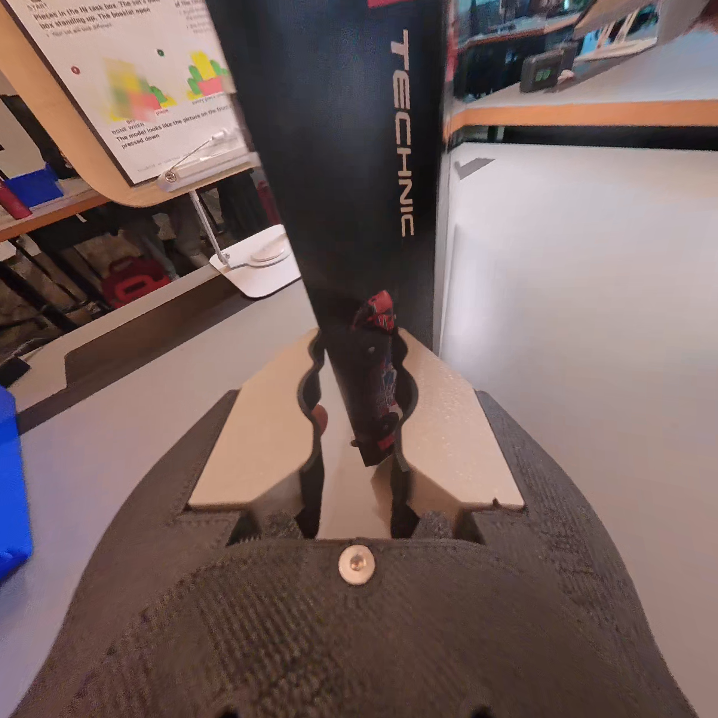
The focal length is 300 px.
Tell me how far into the scene the surface at (568, 501) sits, measured from the camera.
1) 6.4 centimeters
2) 11.3 centimeters
1
Need depth of the surface at (611, 338) from the camera.
1) 12.9 centimeters
2) 27.9 centimeters
3) 19.0 centimeters
4) 8.8 centimeters
2
Depth reading at the surface at (489, 406)?
1) 8.9 centimeters
2) 5.0 centimeters
1
By how much does the camera's distance to the surface at (686, 135) exceed its distance to the surface at (589, 375)?
1) 25.7 centimeters
2) 117.9 centimeters
3) 55.1 centimeters
4) 12.0 centimeters
1
What's the 3D distance the surface at (98, 422) to the surface at (686, 135)?
1) 139.5 centimeters
2) 97.2 centimeters
2
